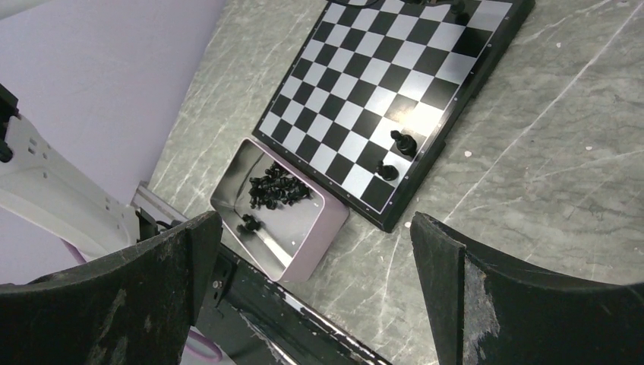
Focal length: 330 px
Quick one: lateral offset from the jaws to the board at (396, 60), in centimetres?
right by 8.7
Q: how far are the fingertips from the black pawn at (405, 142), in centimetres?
22.4
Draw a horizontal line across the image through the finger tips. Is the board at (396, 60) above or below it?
above
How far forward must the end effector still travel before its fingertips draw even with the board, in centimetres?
28.4
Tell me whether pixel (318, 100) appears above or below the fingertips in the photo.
above
